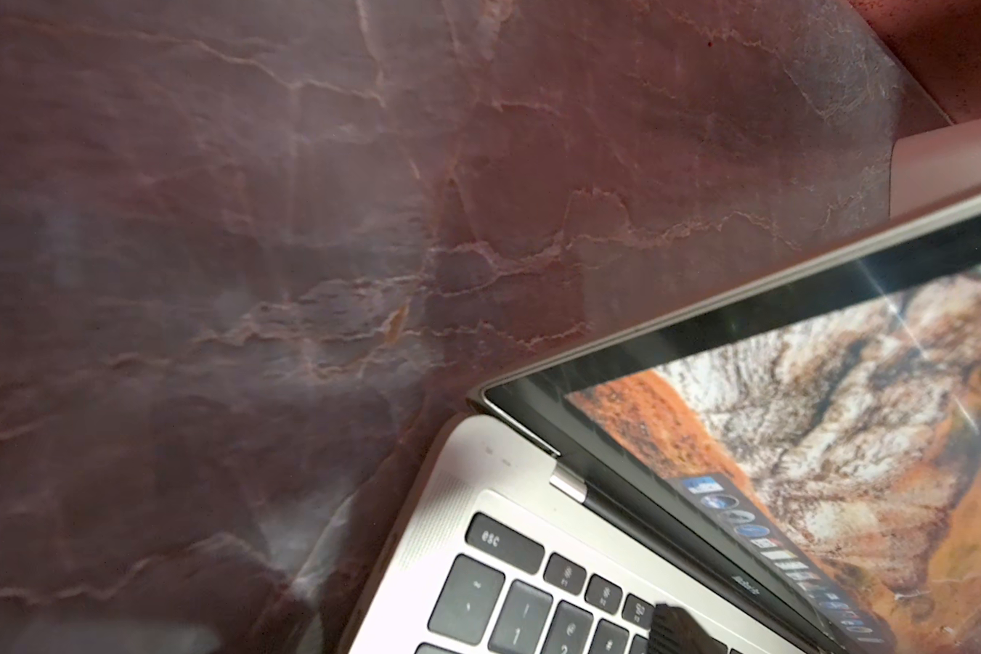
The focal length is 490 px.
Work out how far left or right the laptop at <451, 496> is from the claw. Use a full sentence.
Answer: The off-center distance of the laptop at <451, 496> from the gripper centerline is 8 mm to the left.
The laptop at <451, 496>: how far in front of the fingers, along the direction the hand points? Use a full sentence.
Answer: Looking down the gripper's axis, the fingertips are behind the laptop at <451, 496> by 22 mm.
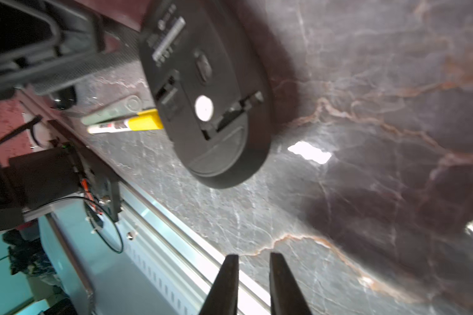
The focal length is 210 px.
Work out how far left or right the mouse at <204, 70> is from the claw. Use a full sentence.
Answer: The off-center distance of the mouse at <204, 70> from the gripper centerline is 21 mm to the left.
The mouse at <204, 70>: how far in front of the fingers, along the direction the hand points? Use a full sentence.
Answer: Looking down the gripper's axis, the fingertips are behind the mouse at <204, 70> by 31 mm.
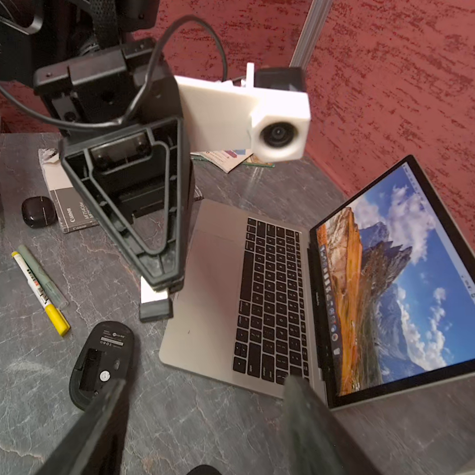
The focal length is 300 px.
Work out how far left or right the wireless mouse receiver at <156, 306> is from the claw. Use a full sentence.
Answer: The off-center distance of the wireless mouse receiver at <156, 306> from the gripper centerline is 20 mm to the left.
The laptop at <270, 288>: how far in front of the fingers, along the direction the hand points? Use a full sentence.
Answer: Looking down the gripper's axis, the fingertips are behind the laptop at <270, 288> by 321 mm.
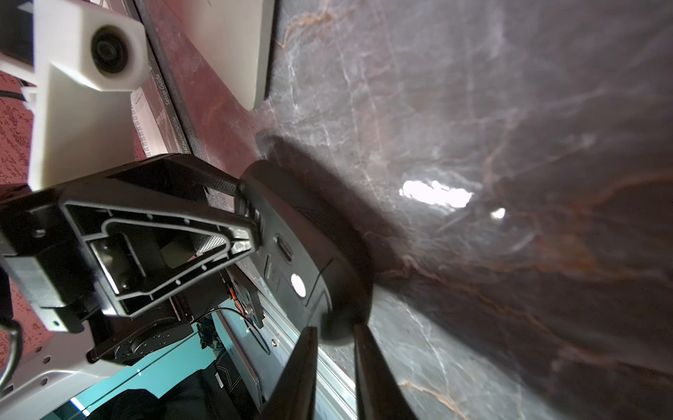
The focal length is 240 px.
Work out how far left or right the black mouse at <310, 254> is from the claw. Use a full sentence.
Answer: The off-center distance of the black mouse at <310, 254> from the gripper centerline is 9 mm to the left.
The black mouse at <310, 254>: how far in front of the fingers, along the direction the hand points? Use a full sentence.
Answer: Looking down the gripper's axis, the fingertips are behind the black mouse at <310, 254> by 13 mm.
